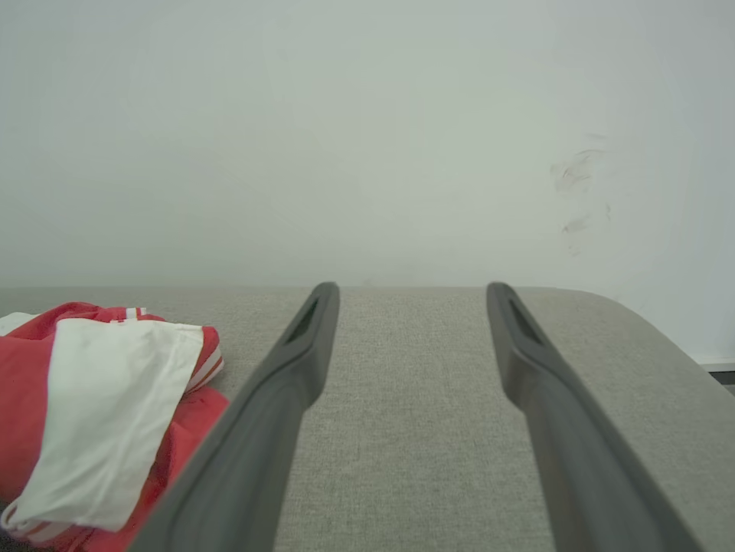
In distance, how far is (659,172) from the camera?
21.50 inches

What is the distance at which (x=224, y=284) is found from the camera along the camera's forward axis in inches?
26.10

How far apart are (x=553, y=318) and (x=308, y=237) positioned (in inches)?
15.45

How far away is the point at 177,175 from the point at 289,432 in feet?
1.979

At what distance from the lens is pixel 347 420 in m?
0.261

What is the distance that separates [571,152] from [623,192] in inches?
4.65

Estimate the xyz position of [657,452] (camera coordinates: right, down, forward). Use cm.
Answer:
(19.9, 12.2, 23.3)

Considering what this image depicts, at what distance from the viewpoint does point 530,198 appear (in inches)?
22.67

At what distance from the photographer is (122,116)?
553 millimetres

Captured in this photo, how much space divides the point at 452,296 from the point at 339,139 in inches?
11.36

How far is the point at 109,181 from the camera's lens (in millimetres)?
595

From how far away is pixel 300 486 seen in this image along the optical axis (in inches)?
8.67

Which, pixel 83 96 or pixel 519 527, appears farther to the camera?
pixel 83 96

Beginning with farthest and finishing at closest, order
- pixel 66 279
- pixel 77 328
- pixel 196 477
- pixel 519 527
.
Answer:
pixel 66 279
pixel 77 328
pixel 519 527
pixel 196 477

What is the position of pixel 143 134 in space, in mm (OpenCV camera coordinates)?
(-320, -203, 563)

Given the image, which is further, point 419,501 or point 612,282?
point 612,282

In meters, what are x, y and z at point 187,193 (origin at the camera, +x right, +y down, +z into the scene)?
(-0.272, -0.126, 0.597)

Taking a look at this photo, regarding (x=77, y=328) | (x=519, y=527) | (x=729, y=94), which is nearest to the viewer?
(x=519, y=527)

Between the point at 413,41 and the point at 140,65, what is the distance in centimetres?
37.0

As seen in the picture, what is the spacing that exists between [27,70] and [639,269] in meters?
0.999

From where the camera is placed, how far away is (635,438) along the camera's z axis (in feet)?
0.800

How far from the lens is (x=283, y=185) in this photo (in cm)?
58.6

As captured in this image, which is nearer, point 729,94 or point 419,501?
point 419,501
